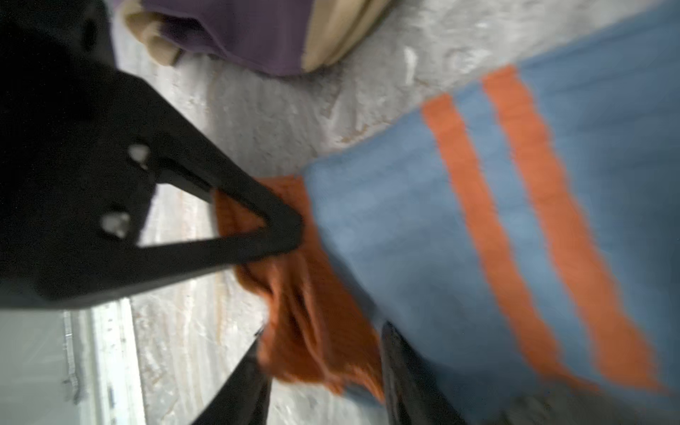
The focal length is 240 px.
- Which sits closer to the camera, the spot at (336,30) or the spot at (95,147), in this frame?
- the spot at (95,147)
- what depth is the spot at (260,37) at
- 12.9 centimetres
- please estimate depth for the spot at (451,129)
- 8.8 centimetres
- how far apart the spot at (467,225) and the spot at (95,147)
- 11.8 centimetres
